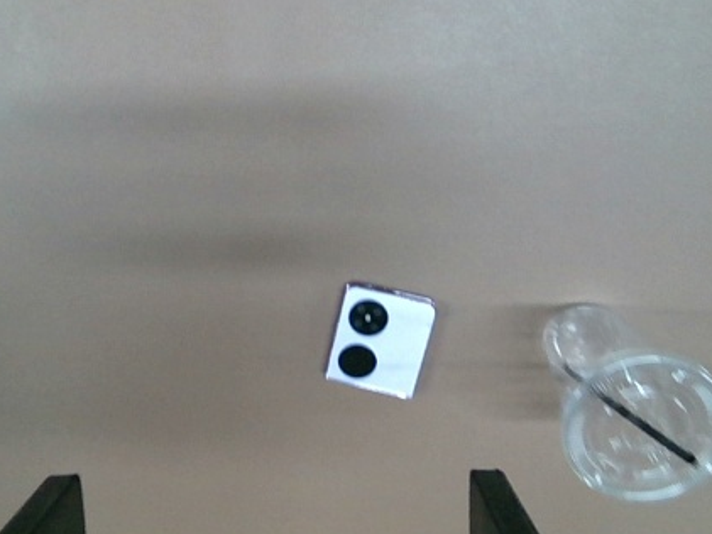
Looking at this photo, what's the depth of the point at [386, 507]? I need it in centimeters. Estimated at 59.8 cm.
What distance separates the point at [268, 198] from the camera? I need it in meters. Around 0.520 m.
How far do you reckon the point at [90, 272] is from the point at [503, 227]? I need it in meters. ~0.345 m
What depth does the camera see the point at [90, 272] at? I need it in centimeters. Somewhere near 54.9 cm.
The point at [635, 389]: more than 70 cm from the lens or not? No.
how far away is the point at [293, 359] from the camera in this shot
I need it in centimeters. Close to 56.1 cm.
